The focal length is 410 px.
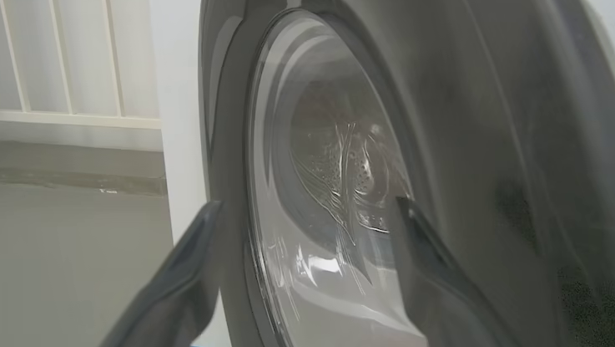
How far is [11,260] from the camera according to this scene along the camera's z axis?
91.7cm

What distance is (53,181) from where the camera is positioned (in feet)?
4.16

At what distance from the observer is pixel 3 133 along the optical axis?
1.44 meters

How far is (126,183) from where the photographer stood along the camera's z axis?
1269 mm

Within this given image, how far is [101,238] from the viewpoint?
1.02m

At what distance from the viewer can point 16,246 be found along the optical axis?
37.94 inches

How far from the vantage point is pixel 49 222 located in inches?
42.00

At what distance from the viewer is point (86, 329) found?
2.483ft
